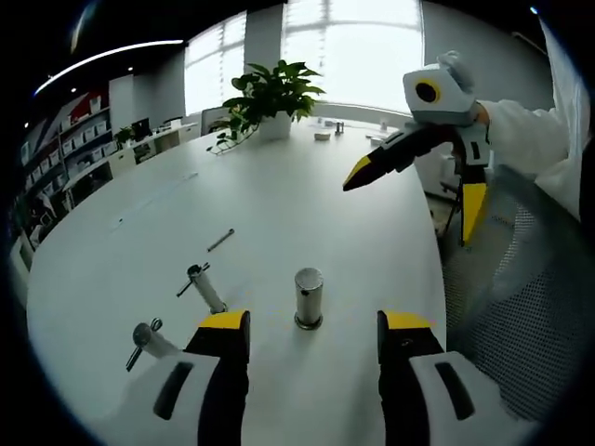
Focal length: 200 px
- If you measured from the camera, how much farther would the spot at pixel (459,276) be than the spot at pixel (317,278), in millimetres?
- 66 mm
- Could you check which is nearer to the camera, the potted plant located at (271,93) or the spot at pixel (328,101)?
- the potted plant located at (271,93)
- What's the camera's distance to the spot at pixel (224,301), in millimetres?
- 181 mm
- Camera-to-spot at pixel (478,250) range, in millimetres?
- 187 mm
- Tell me which of the spot at pixel (289,373) and the spot at pixel (387,135) is more distant from the lens.
- the spot at pixel (387,135)
